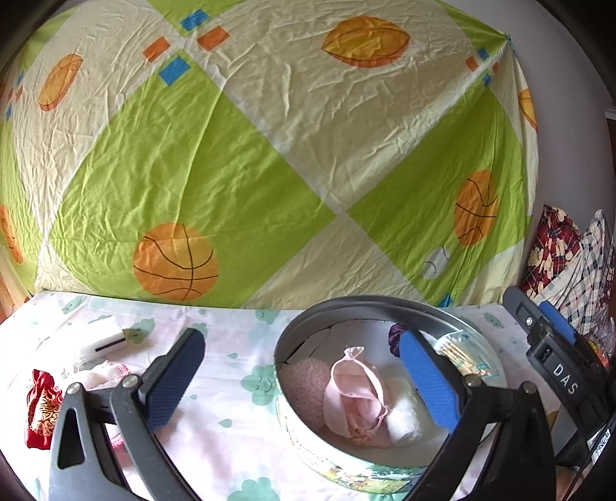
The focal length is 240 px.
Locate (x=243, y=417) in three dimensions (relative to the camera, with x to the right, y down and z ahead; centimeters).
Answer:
(-5.9, 15.8, 19.8)

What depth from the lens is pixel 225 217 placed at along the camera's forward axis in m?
0.30

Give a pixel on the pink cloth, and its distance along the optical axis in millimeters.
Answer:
(354, 397), 187 millimeters

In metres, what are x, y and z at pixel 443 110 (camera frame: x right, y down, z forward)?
(0.235, -0.252, 0.275)

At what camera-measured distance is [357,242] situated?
1.218 feet

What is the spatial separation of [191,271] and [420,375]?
33.4 cm

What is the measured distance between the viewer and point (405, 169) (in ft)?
1.04

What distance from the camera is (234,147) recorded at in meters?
0.27

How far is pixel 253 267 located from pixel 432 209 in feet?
1.06

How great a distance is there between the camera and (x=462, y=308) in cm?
43.1

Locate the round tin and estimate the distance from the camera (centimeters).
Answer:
(308, 455), 14.4 centimeters

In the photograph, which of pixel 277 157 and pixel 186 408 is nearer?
pixel 186 408

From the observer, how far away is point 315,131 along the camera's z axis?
0.897 feet

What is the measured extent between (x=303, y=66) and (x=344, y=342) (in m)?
0.39

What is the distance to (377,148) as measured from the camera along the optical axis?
0.30m

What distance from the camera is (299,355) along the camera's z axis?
286mm

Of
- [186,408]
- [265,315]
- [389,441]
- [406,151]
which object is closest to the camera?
[389,441]

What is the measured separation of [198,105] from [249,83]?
0.07m

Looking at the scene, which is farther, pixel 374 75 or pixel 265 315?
pixel 265 315
